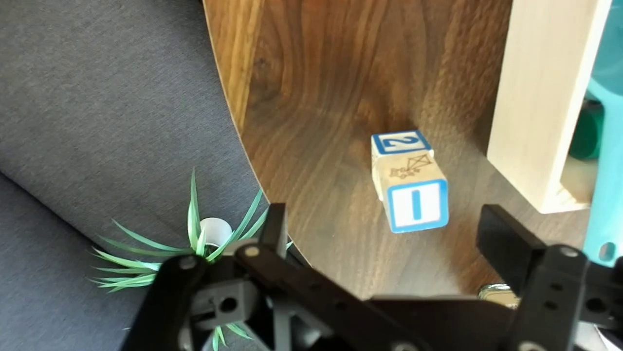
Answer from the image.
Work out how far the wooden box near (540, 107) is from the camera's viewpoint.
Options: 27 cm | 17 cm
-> 17 cm
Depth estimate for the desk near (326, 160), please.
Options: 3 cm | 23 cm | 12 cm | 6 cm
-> 23 cm
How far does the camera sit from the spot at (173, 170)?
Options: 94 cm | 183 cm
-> 94 cm
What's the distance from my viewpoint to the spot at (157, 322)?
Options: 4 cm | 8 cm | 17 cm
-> 8 cm
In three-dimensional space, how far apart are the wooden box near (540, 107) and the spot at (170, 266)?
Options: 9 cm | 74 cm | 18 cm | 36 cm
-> 18 cm
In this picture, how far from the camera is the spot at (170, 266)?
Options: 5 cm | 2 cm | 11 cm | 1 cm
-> 11 cm
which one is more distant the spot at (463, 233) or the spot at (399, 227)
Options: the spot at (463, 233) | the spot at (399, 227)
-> the spot at (463, 233)
